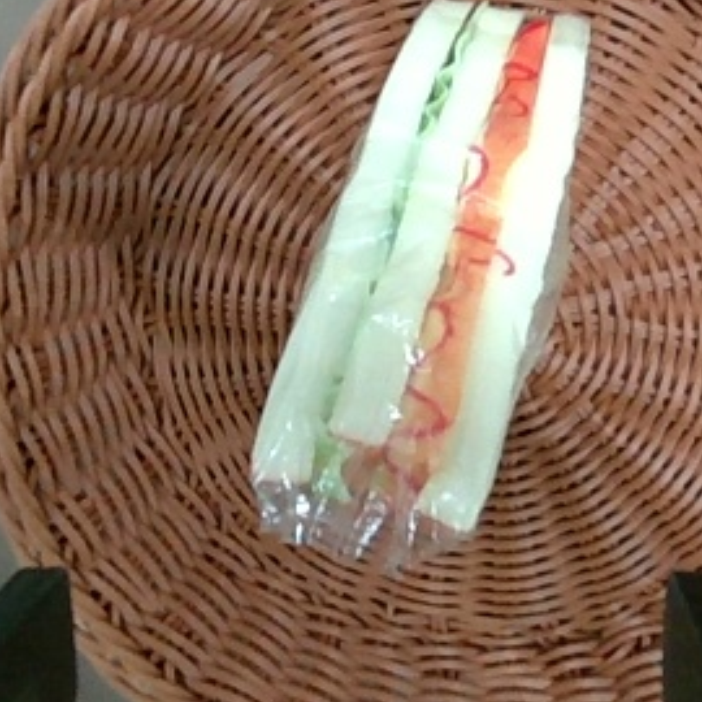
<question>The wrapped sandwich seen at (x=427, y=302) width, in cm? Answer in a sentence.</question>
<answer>That'd be about 5.3 cm.</answer>
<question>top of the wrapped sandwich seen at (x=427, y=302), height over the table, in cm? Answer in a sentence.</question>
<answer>Its top is 13.5 cm up.</answer>
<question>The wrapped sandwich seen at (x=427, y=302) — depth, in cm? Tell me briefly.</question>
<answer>Looks like 21.6 cm.</answer>
